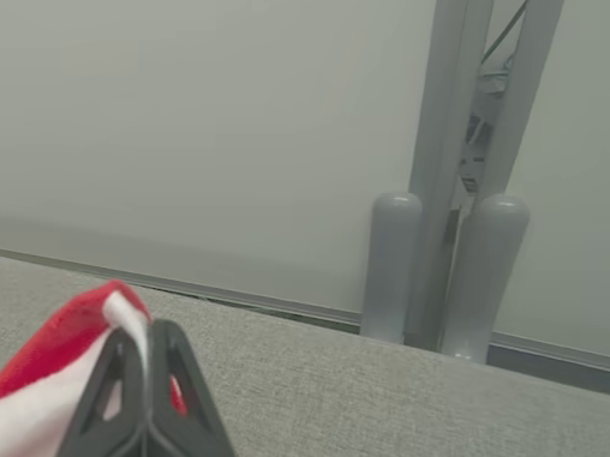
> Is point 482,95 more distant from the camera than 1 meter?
No.
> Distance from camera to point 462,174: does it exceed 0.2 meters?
Yes.
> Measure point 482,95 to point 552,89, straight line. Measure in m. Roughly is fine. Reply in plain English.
It comes to 0.04 meters.
